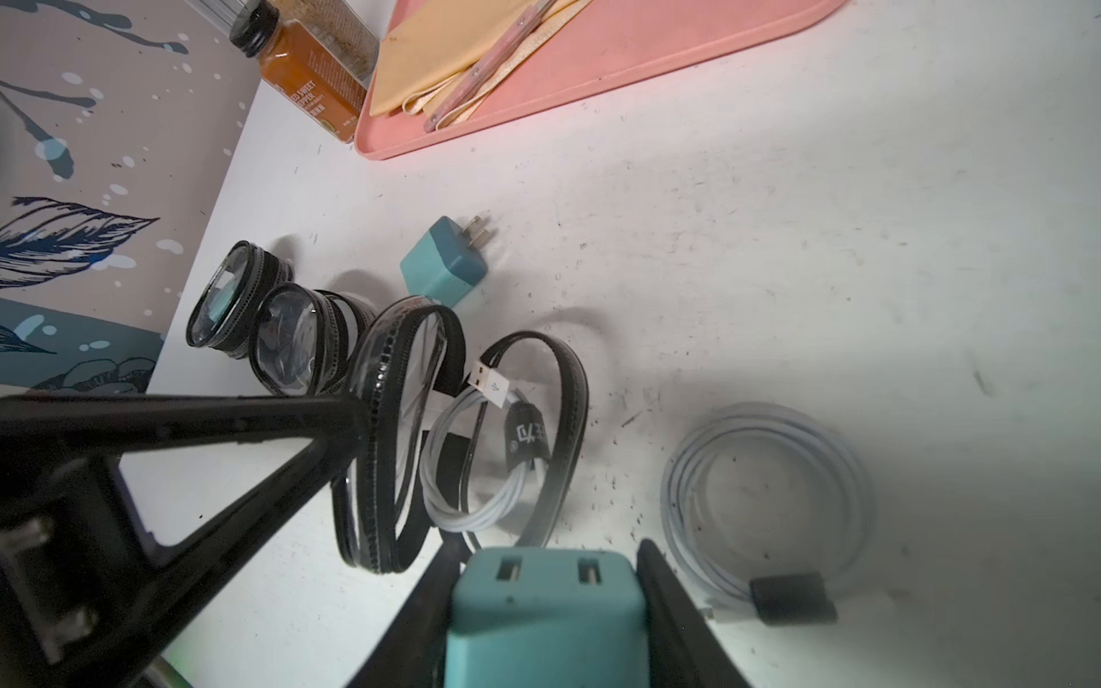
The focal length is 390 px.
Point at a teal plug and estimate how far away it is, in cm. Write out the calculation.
Location: (445, 268)
Endpoints: (423, 236), (477, 283)
Size in the image = sqrt((477 - 423)^2 + (283 - 236)^2) = 72 px
Actual size: about 4.5 cm
Distance from the camera = focal length * actual size / size in the image = 390 * 4.5 / 72 = 24.4 cm
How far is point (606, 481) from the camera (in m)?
0.180
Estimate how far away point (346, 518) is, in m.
0.130
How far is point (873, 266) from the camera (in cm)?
15.3
